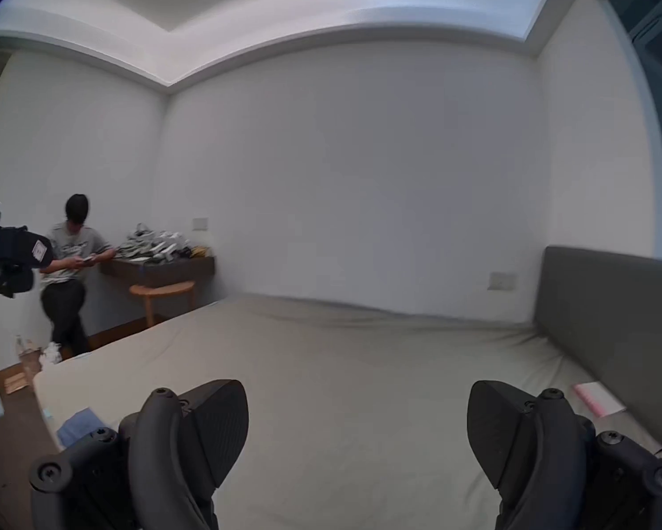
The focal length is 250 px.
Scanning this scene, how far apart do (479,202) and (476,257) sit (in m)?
0.322

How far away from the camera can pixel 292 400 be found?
651 mm

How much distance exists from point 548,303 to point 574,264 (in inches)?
11.92

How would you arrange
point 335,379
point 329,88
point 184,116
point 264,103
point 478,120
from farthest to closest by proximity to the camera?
point 184,116 → point 264,103 → point 329,88 → point 478,120 → point 335,379

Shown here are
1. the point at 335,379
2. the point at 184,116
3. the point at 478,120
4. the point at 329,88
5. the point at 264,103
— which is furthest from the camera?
the point at 184,116

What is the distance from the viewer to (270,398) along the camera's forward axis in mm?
652

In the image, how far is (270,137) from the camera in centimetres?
159.4

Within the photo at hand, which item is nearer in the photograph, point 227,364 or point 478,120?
point 227,364

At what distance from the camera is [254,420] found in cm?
55.0

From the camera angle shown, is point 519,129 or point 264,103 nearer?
point 519,129

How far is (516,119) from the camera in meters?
1.090

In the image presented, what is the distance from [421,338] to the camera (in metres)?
1.085

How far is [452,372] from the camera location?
779mm

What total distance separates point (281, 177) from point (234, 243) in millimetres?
586

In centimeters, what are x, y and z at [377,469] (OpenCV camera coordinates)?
(8.5, 42.8, 40.8)

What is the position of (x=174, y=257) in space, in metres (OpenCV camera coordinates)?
(-1.094, -0.057, 1.547)

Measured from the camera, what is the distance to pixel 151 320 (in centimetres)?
123.9

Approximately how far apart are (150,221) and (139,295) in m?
1.195

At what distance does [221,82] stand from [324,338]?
2207 millimetres

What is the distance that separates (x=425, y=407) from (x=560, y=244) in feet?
3.886

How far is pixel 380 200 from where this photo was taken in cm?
142.2

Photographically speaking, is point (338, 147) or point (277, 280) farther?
point (277, 280)

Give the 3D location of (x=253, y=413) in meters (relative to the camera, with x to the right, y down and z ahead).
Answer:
(-0.214, 0.390, 0.577)
